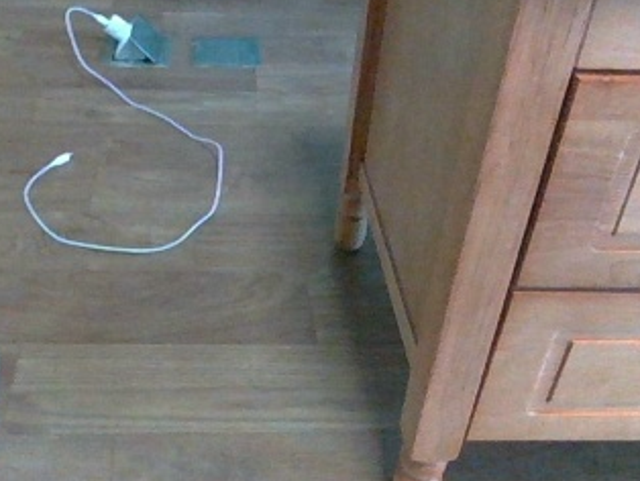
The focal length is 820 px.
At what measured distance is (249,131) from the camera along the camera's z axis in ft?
3.981

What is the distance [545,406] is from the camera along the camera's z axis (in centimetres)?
60.7

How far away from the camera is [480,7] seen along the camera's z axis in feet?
1.514

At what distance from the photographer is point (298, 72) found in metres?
1.395

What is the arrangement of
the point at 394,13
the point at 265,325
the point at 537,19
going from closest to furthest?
the point at 537,19 < the point at 394,13 < the point at 265,325

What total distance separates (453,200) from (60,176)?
71.1 centimetres

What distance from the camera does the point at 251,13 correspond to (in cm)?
160.1

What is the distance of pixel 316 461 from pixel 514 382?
8.93 inches

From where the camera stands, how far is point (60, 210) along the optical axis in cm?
100.7

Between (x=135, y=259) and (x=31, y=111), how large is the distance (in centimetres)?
41.1

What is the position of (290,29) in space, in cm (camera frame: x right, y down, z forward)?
(-5.7, -40.6, 154.6)

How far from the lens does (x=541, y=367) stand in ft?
1.902

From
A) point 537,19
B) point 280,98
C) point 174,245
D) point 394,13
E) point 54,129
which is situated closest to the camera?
point 537,19

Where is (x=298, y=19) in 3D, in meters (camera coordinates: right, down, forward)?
(-0.043, -0.437, 1.588)

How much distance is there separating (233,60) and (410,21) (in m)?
0.811

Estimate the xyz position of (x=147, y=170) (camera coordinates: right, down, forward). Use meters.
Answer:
(-0.237, -0.097, 1.099)

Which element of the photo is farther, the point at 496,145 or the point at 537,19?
the point at 496,145

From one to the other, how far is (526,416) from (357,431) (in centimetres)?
20.1

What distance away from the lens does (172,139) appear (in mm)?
1171

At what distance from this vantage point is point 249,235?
0.999 metres

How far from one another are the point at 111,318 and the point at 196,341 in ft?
0.323

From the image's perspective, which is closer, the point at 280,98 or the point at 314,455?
the point at 314,455

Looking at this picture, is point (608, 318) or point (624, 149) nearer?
point (624, 149)
